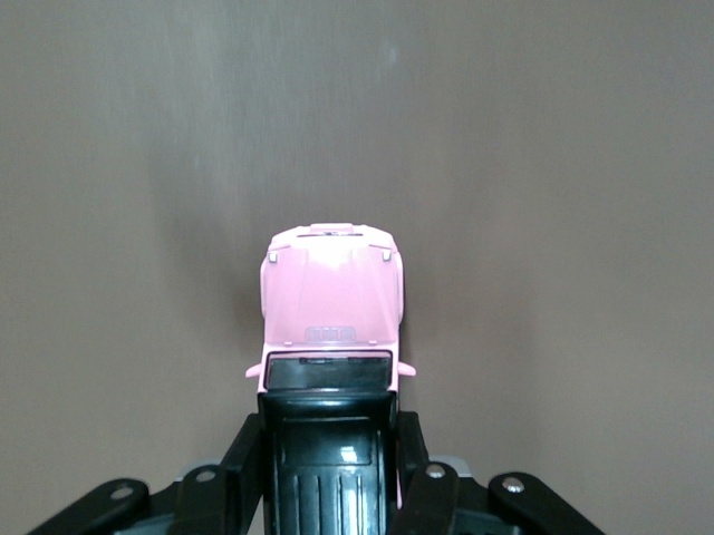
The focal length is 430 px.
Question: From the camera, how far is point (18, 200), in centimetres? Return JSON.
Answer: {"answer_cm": 16.5}

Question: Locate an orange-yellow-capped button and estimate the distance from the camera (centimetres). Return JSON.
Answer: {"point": null, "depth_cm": null}

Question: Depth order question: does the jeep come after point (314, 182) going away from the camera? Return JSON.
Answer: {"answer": false}

